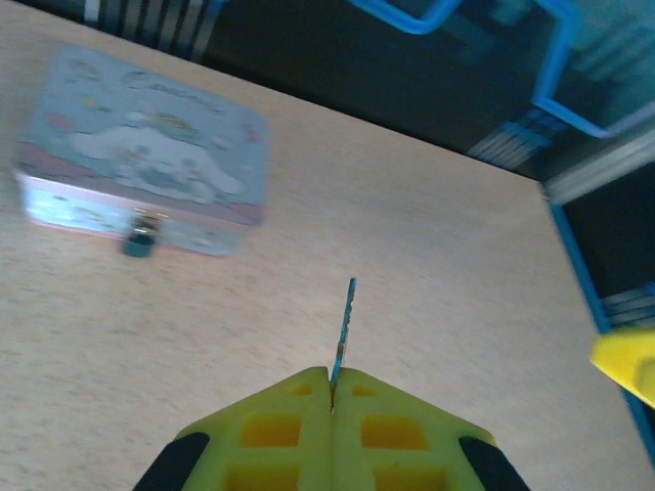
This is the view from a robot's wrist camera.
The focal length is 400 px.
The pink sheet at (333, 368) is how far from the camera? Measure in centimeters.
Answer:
pink sheet not visible
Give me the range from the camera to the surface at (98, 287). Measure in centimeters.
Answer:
31.7
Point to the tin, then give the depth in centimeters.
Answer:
(144, 143), 30.6 cm
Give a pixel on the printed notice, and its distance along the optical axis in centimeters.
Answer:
no printed notice in this image
